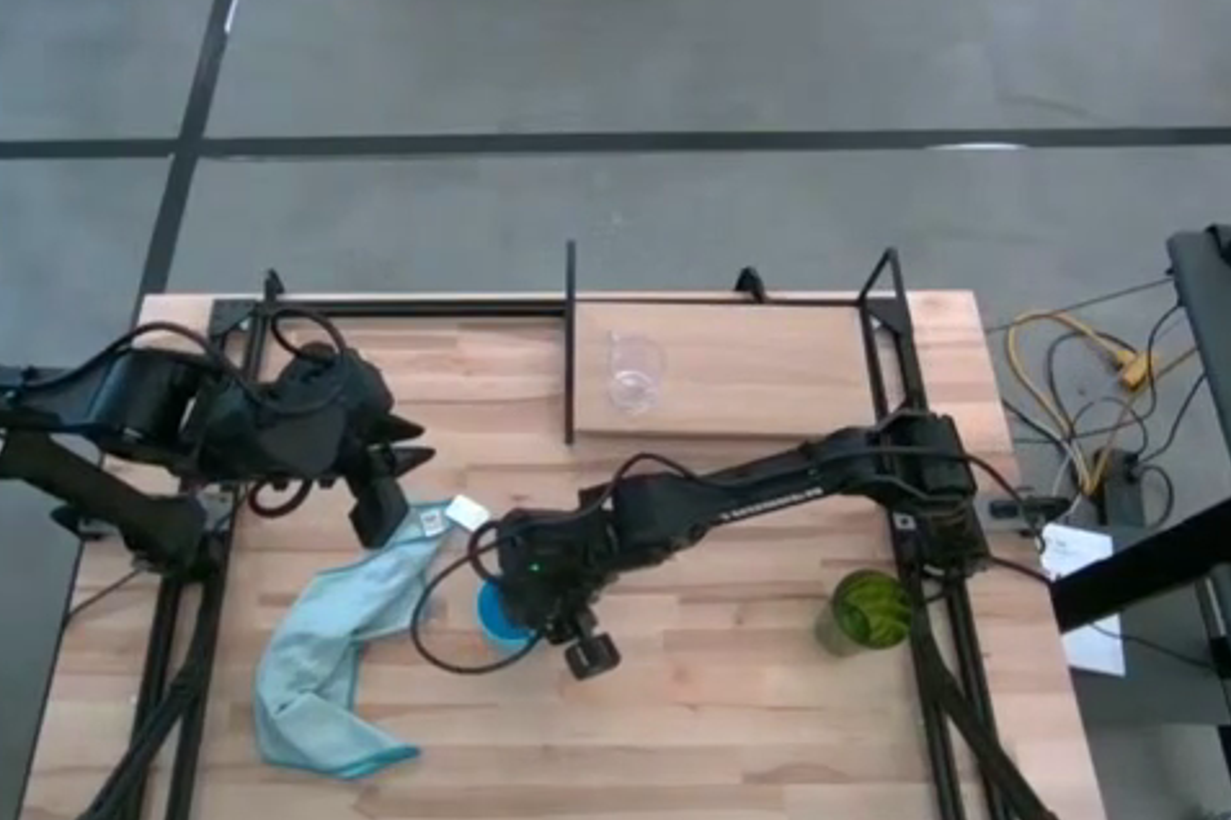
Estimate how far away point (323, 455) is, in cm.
63.6
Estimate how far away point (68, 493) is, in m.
0.78
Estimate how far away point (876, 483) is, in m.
0.67
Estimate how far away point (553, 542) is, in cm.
74.0
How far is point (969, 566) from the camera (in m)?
0.90
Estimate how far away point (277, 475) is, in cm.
62.1
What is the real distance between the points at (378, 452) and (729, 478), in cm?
29.8
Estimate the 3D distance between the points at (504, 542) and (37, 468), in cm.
43.1
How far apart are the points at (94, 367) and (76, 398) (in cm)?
2.5
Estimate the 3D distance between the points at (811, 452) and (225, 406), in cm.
45.7
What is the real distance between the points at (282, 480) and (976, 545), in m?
0.71
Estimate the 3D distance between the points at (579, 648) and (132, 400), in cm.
47.3
